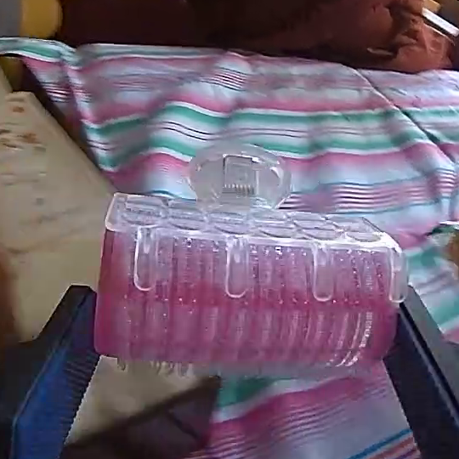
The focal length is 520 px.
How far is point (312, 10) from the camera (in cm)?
53.4
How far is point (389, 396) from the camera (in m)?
0.219
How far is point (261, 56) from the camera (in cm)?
56.5
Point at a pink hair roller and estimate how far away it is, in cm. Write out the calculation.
Pixel: (250, 289)
Endpoints: (103, 246), (406, 284)
Apparent size = √((406 - 103)² + (284 - 246)²) = 305 px
Physical size ≈ 6.5 cm
Depth = focal length · physical size / apparent size = 520 · 6.5 / 305 = 11.1 cm
